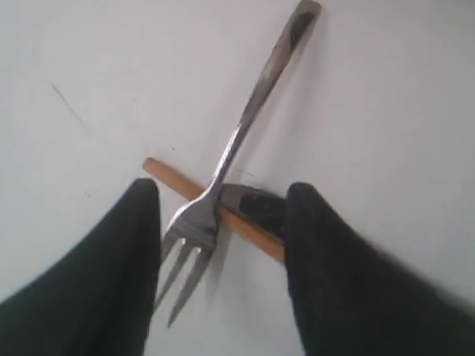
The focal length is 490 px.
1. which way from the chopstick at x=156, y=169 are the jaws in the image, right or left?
right
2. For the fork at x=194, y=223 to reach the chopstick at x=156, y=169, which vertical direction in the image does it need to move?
up
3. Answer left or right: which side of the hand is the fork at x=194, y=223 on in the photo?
left
